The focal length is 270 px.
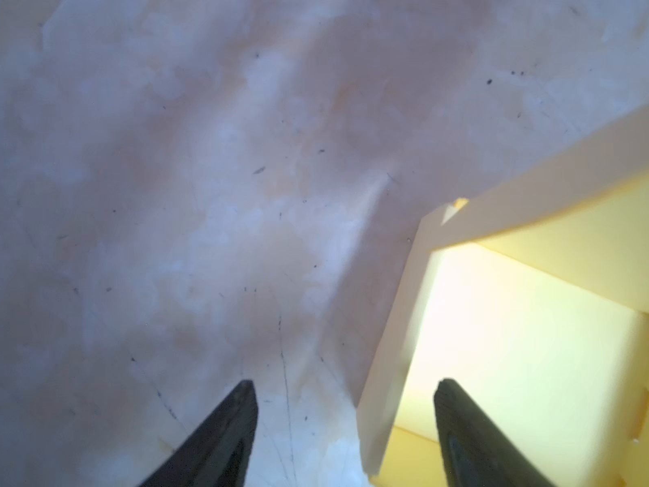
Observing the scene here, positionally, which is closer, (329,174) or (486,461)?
(486,461)

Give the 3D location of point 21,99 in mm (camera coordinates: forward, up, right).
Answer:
(151, 68, -152)

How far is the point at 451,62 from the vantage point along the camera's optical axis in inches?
5.75

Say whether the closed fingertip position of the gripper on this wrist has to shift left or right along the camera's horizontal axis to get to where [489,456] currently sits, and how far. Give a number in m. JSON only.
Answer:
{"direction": "right", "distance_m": 0.031}

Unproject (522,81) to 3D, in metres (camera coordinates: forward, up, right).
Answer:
(0.144, 0.085, 0.112)

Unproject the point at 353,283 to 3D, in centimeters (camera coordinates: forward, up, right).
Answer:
(14.4, -2.0, 1.6)

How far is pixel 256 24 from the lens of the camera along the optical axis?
0.150 meters

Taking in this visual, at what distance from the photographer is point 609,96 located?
0.143 m

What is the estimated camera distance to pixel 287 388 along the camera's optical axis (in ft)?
0.469

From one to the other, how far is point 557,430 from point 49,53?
321mm

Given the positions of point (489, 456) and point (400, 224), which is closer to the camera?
point (489, 456)

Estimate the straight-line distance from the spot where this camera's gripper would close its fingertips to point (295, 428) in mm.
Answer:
65

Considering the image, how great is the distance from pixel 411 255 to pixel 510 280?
0.056 m

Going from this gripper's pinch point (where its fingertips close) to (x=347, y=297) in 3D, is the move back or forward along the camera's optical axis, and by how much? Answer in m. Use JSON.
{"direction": "forward", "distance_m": 0.049}

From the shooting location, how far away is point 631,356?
136 mm

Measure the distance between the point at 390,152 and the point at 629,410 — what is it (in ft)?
0.601

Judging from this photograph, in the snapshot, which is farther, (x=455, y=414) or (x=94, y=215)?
(x=94, y=215)

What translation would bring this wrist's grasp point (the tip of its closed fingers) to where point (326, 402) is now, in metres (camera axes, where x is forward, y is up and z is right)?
(0.048, -0.026, -0.006)

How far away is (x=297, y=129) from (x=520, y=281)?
14.1 cm

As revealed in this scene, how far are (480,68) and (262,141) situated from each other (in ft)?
0.414

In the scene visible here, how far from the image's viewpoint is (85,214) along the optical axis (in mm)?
149

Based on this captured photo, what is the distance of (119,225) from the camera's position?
0.486 feet

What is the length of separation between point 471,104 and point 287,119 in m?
0.101

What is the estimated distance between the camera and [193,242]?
14.7 centimetres

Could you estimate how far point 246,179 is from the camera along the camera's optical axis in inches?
5.78
